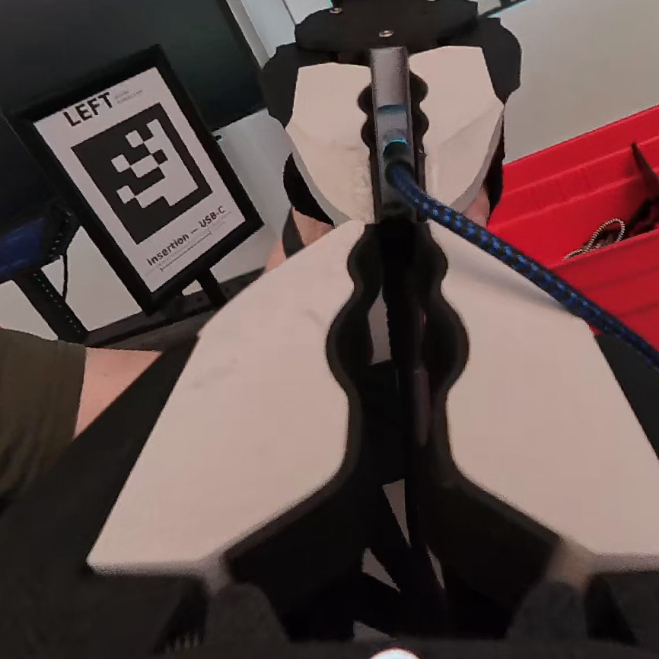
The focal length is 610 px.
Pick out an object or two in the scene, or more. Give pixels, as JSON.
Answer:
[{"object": "blue braided cable", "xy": [528, 274]}]

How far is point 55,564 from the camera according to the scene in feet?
0.233

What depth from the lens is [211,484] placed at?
77 mm

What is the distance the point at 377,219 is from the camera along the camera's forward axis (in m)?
0.149

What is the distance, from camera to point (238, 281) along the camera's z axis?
234.8cm

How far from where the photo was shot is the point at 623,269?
1.095 feet

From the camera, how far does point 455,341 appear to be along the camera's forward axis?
3.72 inches

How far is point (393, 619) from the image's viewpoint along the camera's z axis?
0.332m

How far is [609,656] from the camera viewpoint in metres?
0.053
